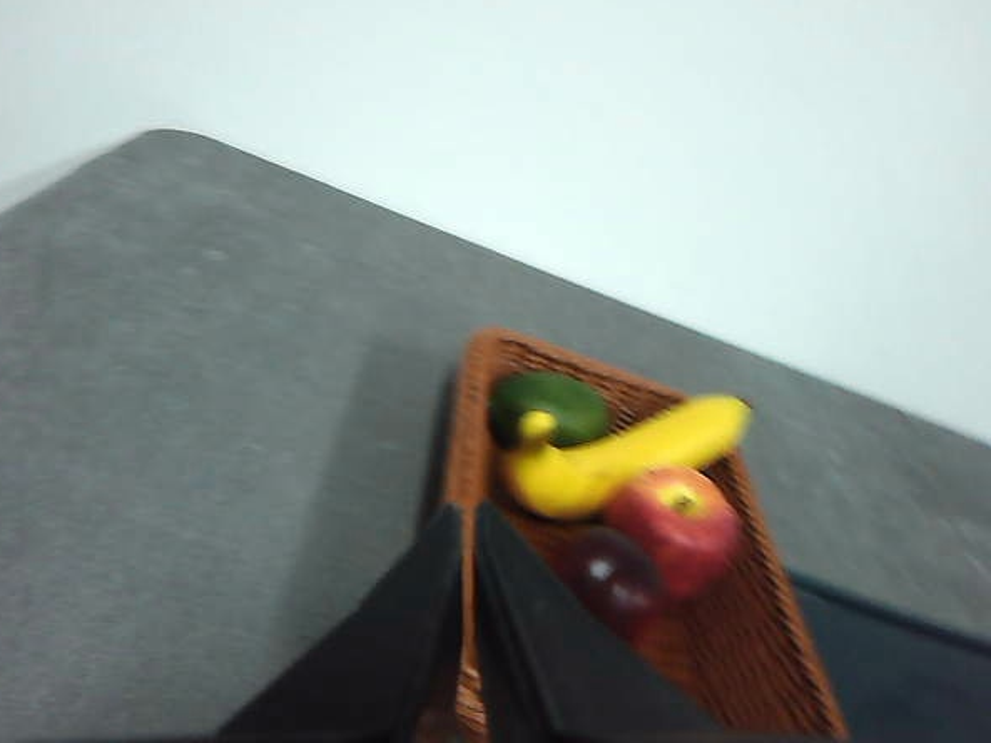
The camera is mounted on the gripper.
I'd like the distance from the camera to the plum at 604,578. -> 35.1 cm
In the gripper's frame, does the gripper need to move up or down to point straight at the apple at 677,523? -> down
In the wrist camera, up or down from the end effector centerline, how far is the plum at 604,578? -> down 15.4 cm
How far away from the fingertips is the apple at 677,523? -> 30.3 cm
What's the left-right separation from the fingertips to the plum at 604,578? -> right 6.1 cm
